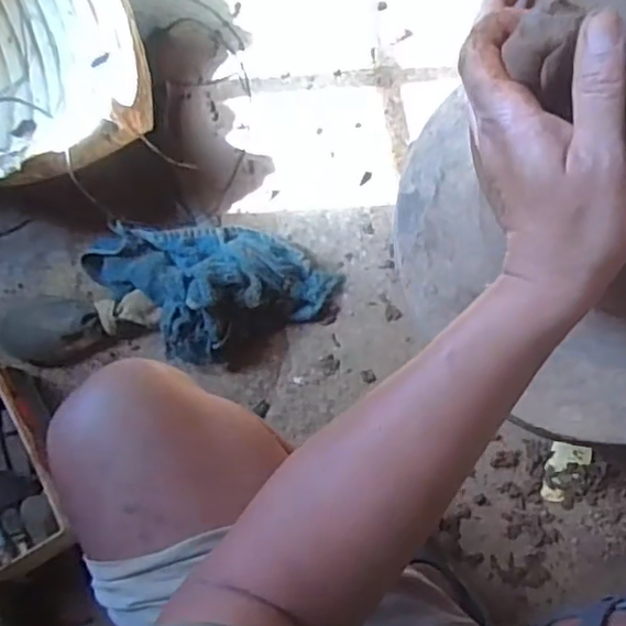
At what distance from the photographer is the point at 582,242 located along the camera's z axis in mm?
297

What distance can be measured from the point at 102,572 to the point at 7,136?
705 mm

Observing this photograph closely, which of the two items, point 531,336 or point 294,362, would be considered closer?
point 531,336

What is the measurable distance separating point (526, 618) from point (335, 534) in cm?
52.5

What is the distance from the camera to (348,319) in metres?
0.87

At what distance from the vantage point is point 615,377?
536 millimetres

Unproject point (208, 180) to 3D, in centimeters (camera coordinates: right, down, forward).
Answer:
(-13.0, -17.4, 94.6)

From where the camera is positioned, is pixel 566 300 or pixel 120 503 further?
pixel 120 503

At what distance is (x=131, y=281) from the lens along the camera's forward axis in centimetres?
88.5

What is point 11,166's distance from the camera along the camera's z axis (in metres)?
0.81

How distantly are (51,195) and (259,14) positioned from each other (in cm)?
38.4

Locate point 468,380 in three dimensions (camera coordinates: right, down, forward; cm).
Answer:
(7.9, 3.4, 32.2)

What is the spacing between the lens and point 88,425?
469mm

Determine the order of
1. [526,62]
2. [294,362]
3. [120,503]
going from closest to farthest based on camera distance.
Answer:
[526,62]
[120,503]
[294,362]

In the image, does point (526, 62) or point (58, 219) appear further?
point (58, 219)

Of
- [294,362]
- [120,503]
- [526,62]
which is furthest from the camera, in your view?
[294,362]

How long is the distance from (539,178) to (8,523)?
77.0 centimetres

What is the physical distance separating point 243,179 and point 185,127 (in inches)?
4.53

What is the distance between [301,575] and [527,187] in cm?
21.9

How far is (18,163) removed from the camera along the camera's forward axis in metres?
0.82

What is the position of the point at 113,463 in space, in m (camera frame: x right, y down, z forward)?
(-0.126, 0.101, 0.457)

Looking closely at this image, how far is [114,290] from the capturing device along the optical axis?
3.009 ft

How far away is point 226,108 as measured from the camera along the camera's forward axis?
98.3 cm
